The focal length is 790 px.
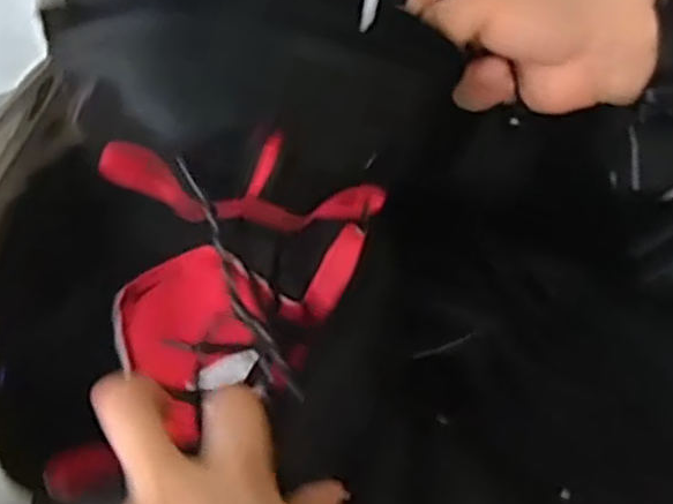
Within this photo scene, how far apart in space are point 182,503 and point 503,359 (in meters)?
0.163

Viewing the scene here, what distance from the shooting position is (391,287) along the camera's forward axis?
0.351 m

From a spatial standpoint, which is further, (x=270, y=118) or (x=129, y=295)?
(x=129, y=295)

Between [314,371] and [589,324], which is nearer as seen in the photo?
[314,371]

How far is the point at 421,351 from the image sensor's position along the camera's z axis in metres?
0.353

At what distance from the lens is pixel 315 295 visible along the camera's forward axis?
0.364m

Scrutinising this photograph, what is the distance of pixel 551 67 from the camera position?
36.9 cm

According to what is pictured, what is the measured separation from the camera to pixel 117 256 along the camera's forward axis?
414 millimetres

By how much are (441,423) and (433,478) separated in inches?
0.90

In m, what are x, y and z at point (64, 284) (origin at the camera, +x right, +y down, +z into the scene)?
(-0.137, 0.016, 0.389)

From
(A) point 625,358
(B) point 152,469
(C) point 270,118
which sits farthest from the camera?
(A) point 625,358

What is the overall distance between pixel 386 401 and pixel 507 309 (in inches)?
2.85

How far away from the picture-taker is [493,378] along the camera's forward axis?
350 mm

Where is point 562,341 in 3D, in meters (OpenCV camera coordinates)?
(0.101, 0.040, 0.372)

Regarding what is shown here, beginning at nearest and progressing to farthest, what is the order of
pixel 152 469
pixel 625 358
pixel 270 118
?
pixel 152 469, pixel 270 118, pixel 625 358

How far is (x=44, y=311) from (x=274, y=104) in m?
0.152

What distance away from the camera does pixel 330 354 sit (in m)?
0.347

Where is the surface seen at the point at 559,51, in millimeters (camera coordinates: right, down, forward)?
(98, -89, 360)

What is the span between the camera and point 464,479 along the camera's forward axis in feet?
1.140

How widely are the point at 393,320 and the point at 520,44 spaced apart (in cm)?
13.6

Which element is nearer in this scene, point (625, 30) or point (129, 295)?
point (625, 30)

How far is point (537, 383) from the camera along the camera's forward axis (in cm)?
35.0
